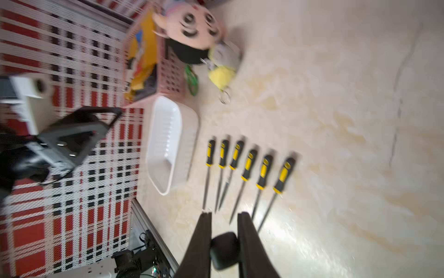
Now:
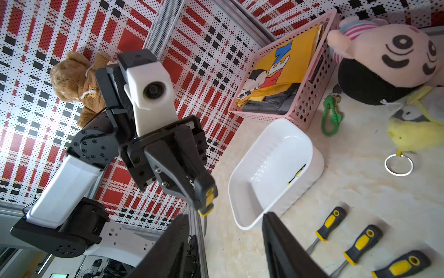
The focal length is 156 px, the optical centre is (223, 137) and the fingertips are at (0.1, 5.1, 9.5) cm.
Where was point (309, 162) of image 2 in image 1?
[181, 121]
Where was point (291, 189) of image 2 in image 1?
[181, 144]
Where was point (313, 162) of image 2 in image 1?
[186, 118]
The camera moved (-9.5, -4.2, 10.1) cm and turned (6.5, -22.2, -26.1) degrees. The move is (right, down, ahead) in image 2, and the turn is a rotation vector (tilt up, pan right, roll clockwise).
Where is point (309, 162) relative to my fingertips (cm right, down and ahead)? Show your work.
Match in image 1: (181, 121)
Lens distortion: small
Without the rotation = (181, 121) rotated by (-6.5, 22.2, 26.1) degrees = (248, 136)
Disparity in x = 248 - 309 = -61 px
Pixels from centre = 248 - 223 = 25 px
Depth = (focal length * move right - pixels from centre * move ahead) / disparity = (156 * (-9.5) - 25 * 10.1) / (-61) = (-1482 - 252.5) / (-61) = -1734.5 / (-61) = 28.4 cm
Right of the camera: about 15.8 cm
Down from the camera: about 4.4 cm
From the fingertips = (right, down, depth) - fingertips = (15.8, 4.4, 28.4) - (0.1, 5.1, 9.5) = (15.7, -0.7, 18.9) cm
Is that point where the fingertips would close? no
